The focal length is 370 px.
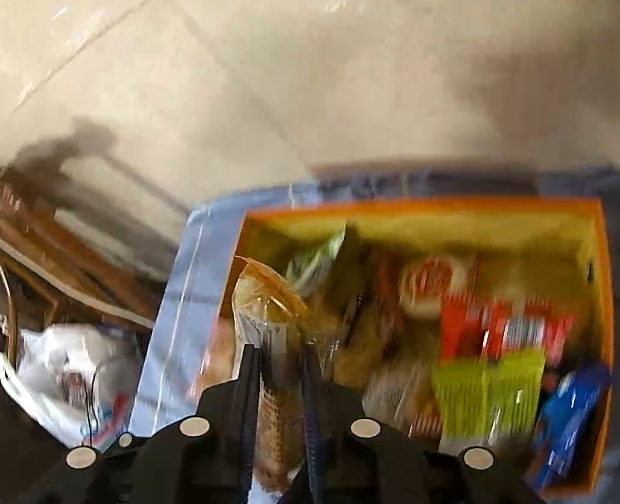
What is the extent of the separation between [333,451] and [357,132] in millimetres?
413

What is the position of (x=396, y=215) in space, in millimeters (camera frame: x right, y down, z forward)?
(84, -35, 354)

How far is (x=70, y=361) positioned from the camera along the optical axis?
29.38 inches

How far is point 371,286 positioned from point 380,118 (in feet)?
0.637

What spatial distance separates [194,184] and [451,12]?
1.511ft

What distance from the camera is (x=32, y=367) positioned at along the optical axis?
722 mm

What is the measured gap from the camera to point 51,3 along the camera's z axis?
0.277m

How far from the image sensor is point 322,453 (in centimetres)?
7.3

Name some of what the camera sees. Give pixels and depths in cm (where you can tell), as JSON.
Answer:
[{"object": "white plastic bag", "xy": [73, 382], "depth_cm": 74.1}, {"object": "blue packet", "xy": [571, 419]}, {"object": "green packet", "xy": [486, 395], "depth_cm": 23.4}]

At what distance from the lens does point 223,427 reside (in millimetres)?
80

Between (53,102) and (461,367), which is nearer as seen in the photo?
(461,367)

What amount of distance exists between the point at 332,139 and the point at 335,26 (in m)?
0.162

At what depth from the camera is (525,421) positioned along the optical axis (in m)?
0.220

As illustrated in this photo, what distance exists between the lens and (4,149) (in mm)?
523

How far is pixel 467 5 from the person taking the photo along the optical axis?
0.825ft

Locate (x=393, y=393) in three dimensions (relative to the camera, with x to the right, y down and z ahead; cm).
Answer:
(8.0, 13.1, 32.4)

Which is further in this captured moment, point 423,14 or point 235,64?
point 235,64
